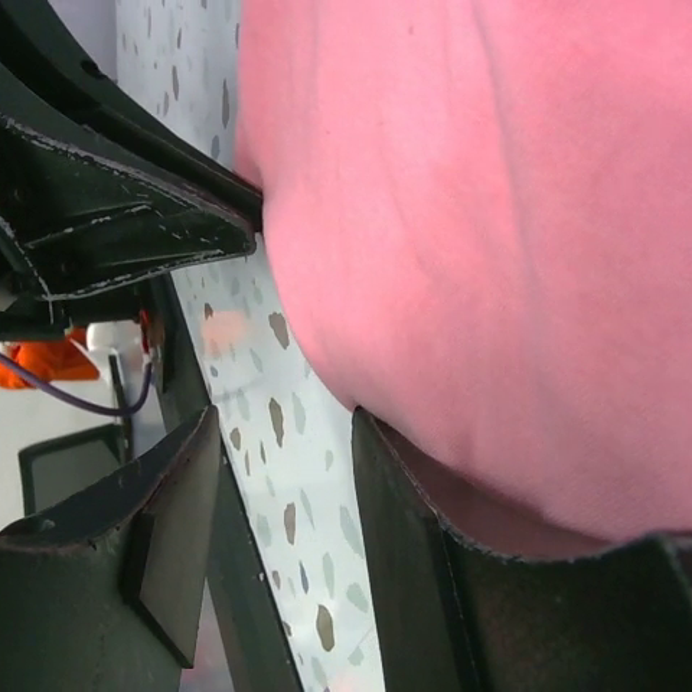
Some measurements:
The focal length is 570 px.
Looking down from my wrist, is the pink cloth at x=469, y=335 off to my left?
A: Yes
B: No
B: No
